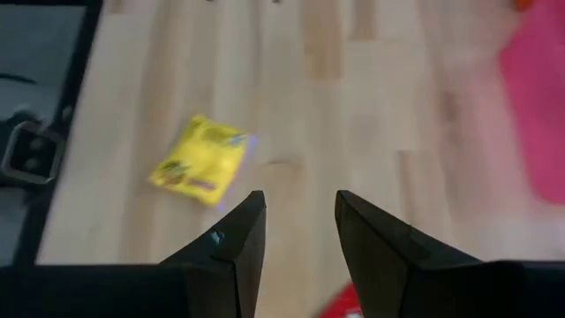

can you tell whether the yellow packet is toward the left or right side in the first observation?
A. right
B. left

B

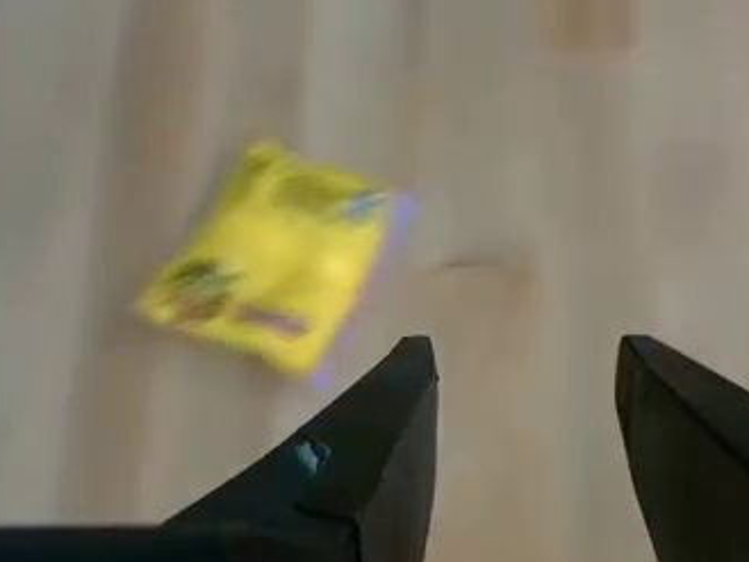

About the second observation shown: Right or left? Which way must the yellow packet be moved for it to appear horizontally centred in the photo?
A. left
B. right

B

